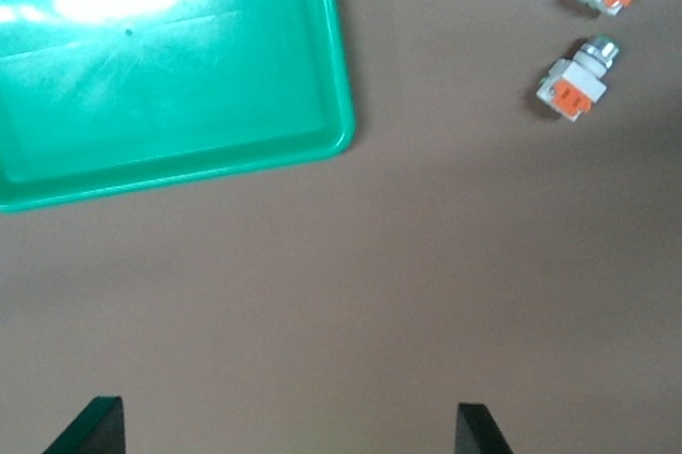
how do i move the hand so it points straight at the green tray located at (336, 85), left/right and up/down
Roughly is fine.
Right 1 in, up 6 in
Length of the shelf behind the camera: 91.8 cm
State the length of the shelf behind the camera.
The shelf behind the camera is 91.8 cm long.
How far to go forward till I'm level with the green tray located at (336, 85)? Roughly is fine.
12 in
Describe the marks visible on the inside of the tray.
The tray's shiny inside has faint pale scratches and a small dark spot near the top.
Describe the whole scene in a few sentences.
A shiny green tray sits at the upper left of a plain brownish surface, with bright light reflecting off it. At the upper right is a small white and orange component with a silvery end, and part of a similar one is cut off by the top edge. Two dark gripper fingertips poke in along the bottom edge.
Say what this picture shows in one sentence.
It shows a view from above of a green tray and small white and orange parts on a brownish surface, with two dark gripper tips at the bottom.
